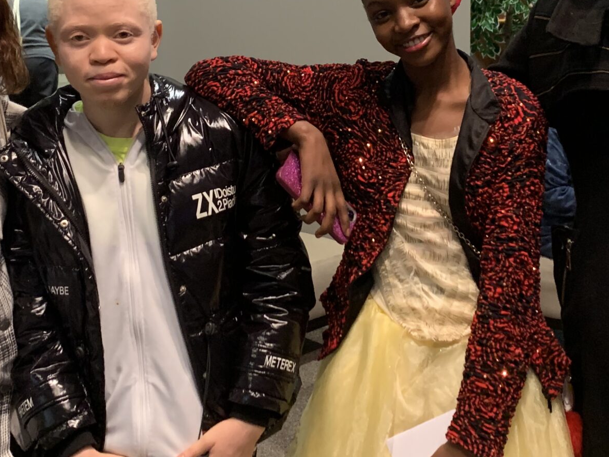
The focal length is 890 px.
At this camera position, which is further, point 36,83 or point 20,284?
point 36,83

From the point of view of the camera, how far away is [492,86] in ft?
3.97

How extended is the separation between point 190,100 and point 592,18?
23.3 inches

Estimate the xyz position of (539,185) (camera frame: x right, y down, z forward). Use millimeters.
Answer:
(319, -59, 1193)

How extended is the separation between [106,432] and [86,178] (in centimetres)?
38

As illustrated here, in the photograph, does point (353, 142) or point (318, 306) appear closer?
point (353, 142)

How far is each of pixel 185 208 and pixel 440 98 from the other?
39 centimetres

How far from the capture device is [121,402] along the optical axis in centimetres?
135

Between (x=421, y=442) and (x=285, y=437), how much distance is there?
6.04 ft

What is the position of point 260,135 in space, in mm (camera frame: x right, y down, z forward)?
(-64, -135, 1284)

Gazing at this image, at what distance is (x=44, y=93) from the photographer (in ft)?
16.0

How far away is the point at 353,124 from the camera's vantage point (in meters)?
1.27

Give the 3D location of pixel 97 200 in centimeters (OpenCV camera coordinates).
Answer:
(-30, -4, 130)

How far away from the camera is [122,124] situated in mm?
1305

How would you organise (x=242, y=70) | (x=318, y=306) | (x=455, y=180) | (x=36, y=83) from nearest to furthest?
(x=455, y=180) → (x=242, y=70) → (x=318, y=306) → (x=36, y=83)

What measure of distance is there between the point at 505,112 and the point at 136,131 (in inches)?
21.1

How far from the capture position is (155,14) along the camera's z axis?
4.06 ft

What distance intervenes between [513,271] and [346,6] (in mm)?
2783

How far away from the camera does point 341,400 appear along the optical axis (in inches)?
50.9

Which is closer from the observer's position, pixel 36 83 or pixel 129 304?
pixel 129 304

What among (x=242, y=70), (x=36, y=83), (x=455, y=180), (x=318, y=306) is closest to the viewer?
(x=455, y=180)

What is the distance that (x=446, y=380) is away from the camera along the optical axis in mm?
1235

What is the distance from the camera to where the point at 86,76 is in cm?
120
